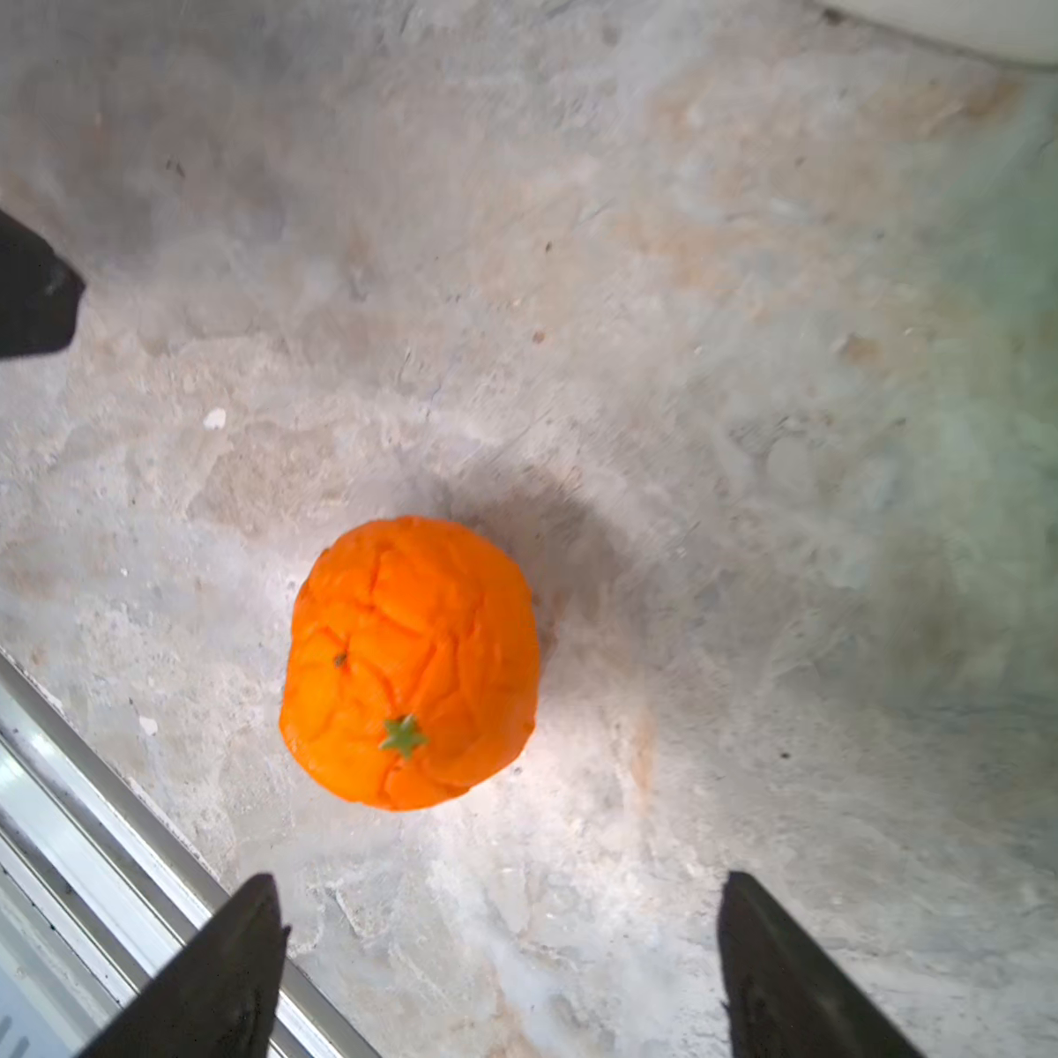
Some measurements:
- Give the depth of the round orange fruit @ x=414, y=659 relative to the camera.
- About 13.6 cm from the camera.
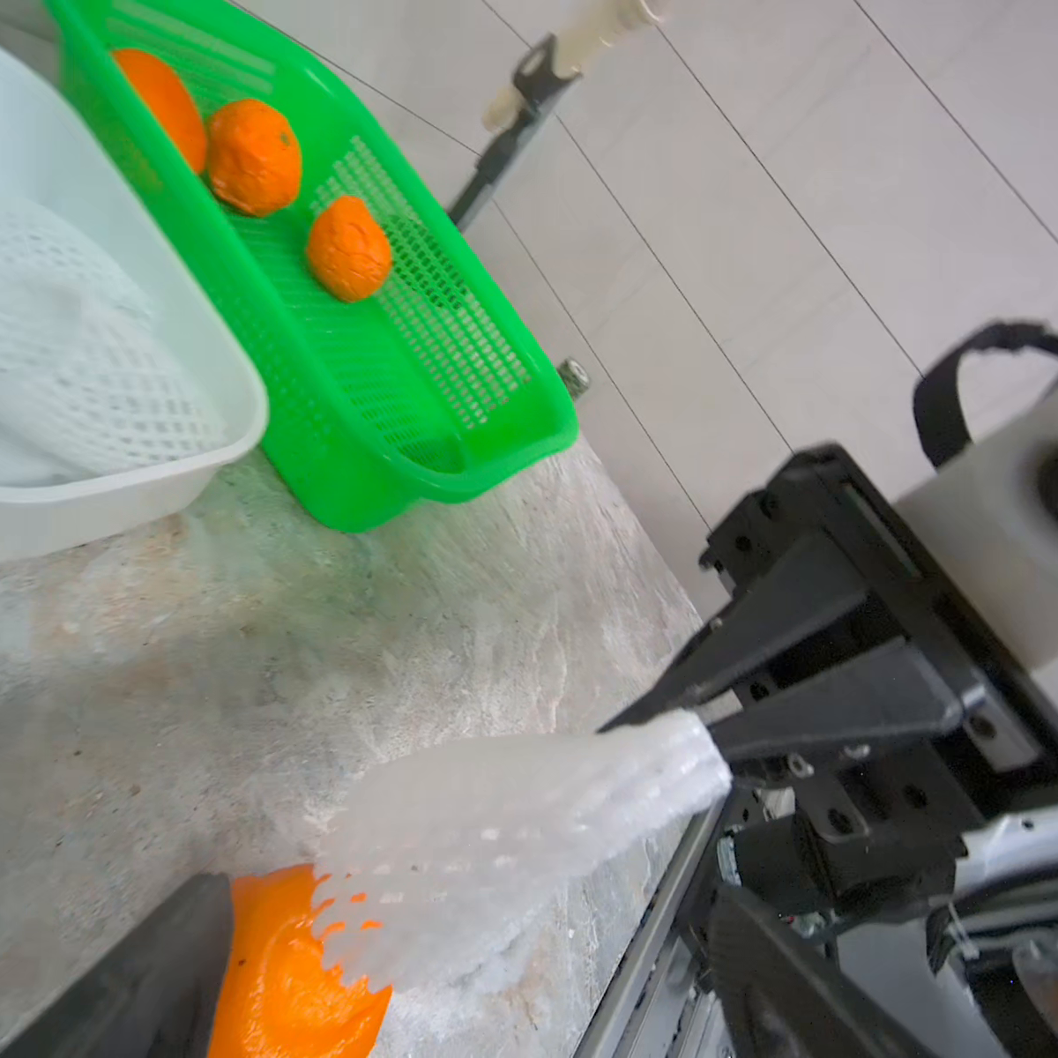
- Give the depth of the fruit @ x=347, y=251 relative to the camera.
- About 44.9 cm from the camera.
